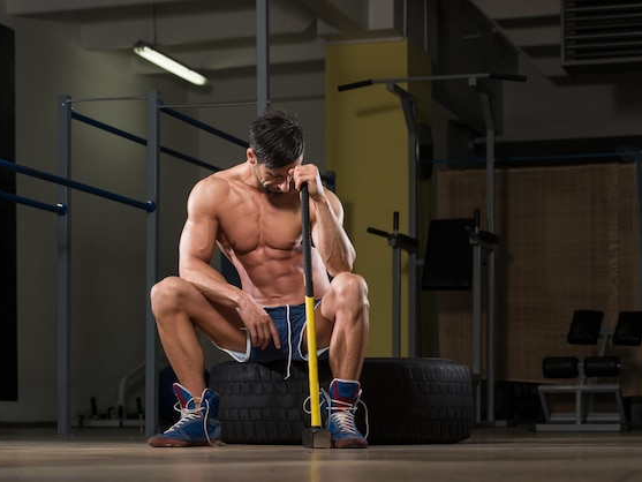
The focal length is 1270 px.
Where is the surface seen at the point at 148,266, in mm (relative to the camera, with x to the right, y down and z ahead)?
(-734, 110, 5394)

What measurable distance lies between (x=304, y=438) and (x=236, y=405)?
59cm

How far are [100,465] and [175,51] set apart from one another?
302 inches

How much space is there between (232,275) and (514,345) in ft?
6.16

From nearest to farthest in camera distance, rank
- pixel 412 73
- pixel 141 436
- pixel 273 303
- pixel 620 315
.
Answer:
pixel 273 303, pixel 141 436, pixel 620 315, pixel 412 73

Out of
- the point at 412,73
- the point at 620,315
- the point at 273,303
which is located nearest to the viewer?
the point at 273,303

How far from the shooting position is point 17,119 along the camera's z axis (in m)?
7.94

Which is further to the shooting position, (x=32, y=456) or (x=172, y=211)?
(x=172, y=211)

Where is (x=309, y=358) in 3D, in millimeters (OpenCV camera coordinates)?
(-30, 299, 3254)

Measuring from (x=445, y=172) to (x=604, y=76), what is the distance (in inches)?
114

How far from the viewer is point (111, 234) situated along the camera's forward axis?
29.8ft

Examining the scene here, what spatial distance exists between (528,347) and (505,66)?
12.7 ft

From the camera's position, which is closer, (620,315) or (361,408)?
(361,408)

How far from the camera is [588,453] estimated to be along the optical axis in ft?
9.70

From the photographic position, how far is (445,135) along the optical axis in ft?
33.8

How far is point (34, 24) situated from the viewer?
821cm

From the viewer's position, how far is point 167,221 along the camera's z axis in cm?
996

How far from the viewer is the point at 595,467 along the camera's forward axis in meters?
2.21

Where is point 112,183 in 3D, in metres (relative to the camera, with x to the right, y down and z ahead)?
(-1.50, -0.41, 9.12)

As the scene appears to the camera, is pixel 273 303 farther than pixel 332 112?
No

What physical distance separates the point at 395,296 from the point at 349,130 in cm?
155

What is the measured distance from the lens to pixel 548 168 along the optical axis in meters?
8.10

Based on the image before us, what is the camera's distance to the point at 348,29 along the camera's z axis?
8.47 m
